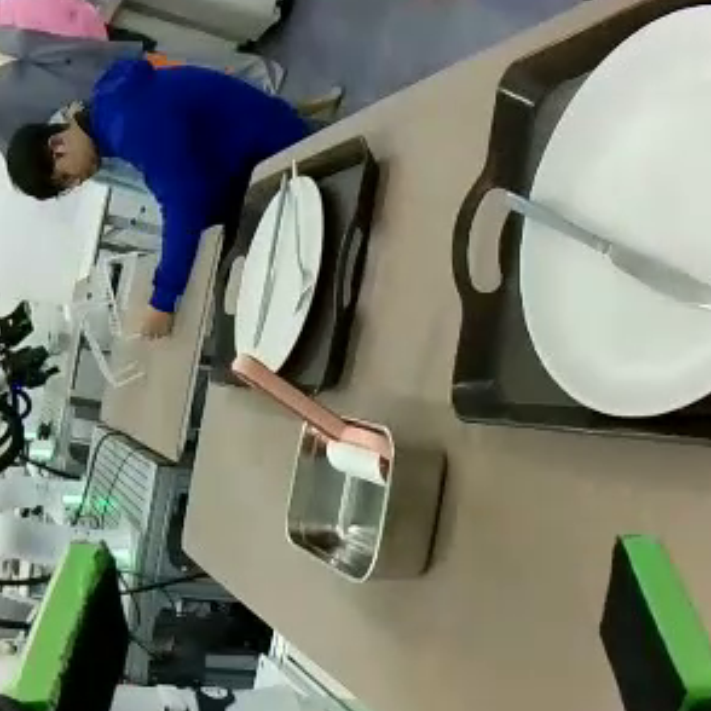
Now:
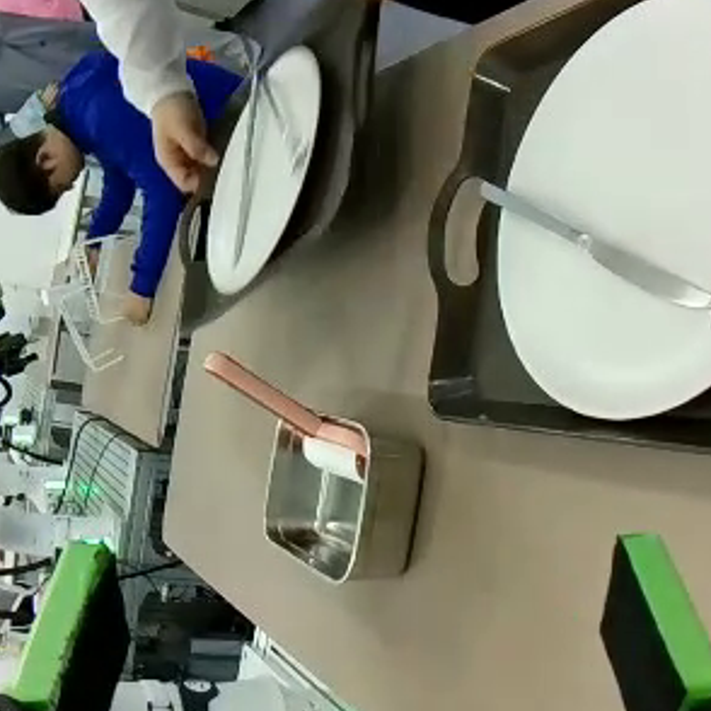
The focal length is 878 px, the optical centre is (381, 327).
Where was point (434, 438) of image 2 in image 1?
[455, 441]
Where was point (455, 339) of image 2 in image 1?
[479, 343]
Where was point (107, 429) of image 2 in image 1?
[126, 443]
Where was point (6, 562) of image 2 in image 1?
[21, 572]
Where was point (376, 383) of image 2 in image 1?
[400, 387]
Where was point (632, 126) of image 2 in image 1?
[651, 137]
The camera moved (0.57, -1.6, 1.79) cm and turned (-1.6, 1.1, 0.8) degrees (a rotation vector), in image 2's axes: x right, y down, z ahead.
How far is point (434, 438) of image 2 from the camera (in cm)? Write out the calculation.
Match in image 1: (455, 441)
Lens distortion: small
Without the rotation = (455, 441) rotated by (1.6, -1.1, -0.8) degrees = (439, 415)
Parallax in y = 415 - 438 = -23 px
Pixels from centre = 415 - 327 = 88 px
Depth = (focal length * move down - pixels from centre * move ahead) / parallax = (878 * (-1.6) - 88 * 1.79) / (-23) = (-1404.8 - 157.52) / (-23) = -1562.32 / (-23) = 67.9 cm
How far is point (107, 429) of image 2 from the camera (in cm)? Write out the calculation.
Match in image 1: (126, 443)
Lens distortion: too large to triangulate
Depth by eye: about 254.7 cm
